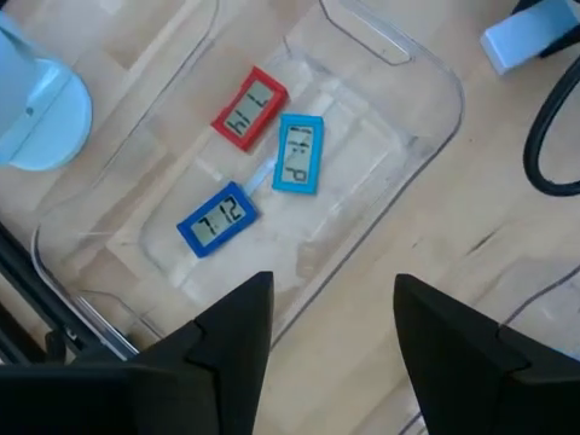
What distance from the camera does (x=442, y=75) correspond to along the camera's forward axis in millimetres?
319

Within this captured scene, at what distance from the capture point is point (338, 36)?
334mm

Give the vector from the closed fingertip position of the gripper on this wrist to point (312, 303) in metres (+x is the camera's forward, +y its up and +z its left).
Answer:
(0.219, -0.053, -0.007)

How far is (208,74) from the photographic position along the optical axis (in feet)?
1.148

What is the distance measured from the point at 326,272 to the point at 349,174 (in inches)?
3.31

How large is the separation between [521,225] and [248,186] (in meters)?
0.225

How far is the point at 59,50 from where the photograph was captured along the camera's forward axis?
0.373 meters

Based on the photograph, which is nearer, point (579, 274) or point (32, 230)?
point (579, 274)

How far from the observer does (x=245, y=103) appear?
329mm

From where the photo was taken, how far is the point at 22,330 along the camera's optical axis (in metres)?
0.359

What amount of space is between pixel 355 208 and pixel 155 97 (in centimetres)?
20.6

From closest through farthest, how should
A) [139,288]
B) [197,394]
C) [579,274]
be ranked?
1. [197,394]
2. [579,274]
3. [139,288]

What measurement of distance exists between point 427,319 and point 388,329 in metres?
0.251

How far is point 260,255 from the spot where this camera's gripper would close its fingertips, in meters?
0.231

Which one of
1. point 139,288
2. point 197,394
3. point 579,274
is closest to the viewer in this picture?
point 197,394

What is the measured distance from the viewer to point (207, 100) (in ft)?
1.146

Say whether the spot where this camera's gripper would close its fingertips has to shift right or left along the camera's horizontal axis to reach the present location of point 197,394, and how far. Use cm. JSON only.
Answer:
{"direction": "left", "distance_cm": 2.4}

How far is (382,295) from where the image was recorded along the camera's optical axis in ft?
1.050

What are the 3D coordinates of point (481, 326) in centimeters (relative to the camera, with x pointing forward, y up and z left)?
(7.2, -2.1, -3.6)

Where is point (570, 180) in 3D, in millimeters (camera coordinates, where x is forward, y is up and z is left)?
(302, 29, -221)

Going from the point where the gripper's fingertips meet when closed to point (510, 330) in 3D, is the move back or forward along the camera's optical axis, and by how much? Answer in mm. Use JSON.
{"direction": "back", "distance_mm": 38}

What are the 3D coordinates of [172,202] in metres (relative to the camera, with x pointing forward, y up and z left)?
(0.350, 0.013, 0.105)

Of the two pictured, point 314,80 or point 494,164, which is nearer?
point 494,164

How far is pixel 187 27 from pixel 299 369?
12.49 inches

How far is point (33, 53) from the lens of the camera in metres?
0.319

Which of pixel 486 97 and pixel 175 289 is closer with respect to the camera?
pixel 486 97

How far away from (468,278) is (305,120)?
18.3 centimetres
